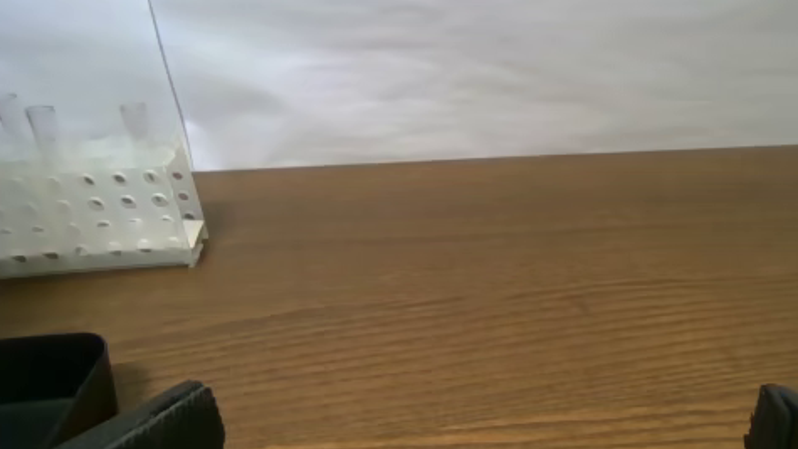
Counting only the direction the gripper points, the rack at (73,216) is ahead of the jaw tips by 29.1 cm.
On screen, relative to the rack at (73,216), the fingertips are lower.
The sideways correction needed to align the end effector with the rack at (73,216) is 31.2 cm left.
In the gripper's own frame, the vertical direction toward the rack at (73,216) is down.
